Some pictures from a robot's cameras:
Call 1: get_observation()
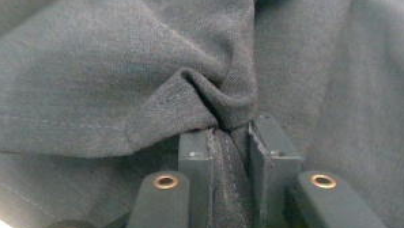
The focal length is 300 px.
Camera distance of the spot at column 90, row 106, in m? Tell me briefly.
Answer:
0.129 m from the camera.
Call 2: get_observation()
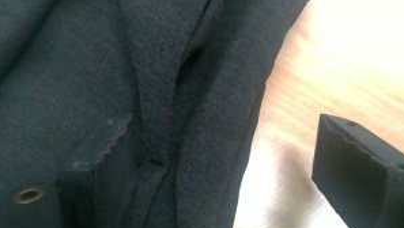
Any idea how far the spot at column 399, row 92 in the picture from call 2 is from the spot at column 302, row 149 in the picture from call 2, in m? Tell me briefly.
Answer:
Somewhere around 0.055 m.
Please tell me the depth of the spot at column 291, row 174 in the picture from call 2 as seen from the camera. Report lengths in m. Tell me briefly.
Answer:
Depth: 0.127 m.
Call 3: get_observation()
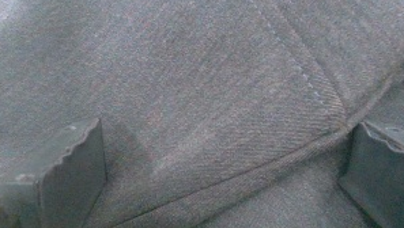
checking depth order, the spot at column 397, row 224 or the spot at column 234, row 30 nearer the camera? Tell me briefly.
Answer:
The spot at column 397, row 224, it seems.
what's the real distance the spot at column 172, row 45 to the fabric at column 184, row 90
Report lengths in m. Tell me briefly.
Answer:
Estimated: 0.019 m.
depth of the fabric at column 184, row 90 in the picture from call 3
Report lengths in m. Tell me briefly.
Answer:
About 0.102 m.
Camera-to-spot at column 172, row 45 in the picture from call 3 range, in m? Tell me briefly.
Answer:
Somewhere near 0.109 m.
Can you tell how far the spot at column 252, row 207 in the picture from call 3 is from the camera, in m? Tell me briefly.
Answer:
Depth: 0.093 m.
